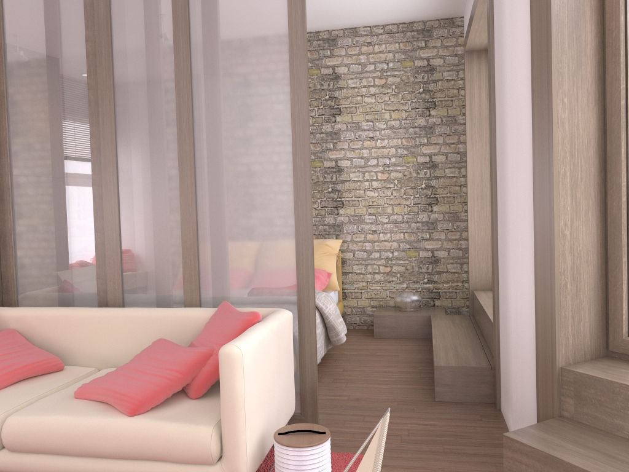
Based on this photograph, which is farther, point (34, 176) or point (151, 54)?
point (34, 176)

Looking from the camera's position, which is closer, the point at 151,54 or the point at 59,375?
the point at 59,375

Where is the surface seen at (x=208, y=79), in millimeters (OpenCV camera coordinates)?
(-621, -916, 3193)

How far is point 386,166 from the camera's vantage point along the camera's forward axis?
581 cm

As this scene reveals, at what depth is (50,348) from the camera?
3186 millimetres

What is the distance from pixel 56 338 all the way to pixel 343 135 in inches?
144

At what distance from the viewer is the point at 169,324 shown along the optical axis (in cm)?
303

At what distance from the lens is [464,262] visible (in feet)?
18.7

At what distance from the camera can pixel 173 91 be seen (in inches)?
130

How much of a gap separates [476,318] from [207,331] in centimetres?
294

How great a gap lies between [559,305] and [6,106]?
3.54 meters

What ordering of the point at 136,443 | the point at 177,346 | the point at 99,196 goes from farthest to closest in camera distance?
the point at 99,196 → the point at 177,346 → the point at 136,443

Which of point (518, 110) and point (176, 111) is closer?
point (518, 110)

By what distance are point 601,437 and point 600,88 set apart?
5.51 ft

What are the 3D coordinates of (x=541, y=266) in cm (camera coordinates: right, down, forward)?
(112, 15, 268)

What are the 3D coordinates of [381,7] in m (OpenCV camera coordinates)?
(0.64, -2.21, 5.26)

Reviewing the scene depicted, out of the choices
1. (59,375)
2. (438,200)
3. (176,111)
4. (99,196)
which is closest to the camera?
(59,375)

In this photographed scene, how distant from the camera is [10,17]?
139 inches

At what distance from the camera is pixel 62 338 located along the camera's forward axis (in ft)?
10.4

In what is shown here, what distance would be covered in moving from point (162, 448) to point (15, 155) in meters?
2.38

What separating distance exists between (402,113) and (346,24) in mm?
1098

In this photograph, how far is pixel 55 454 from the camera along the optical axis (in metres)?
2.32

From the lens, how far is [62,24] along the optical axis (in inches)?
137
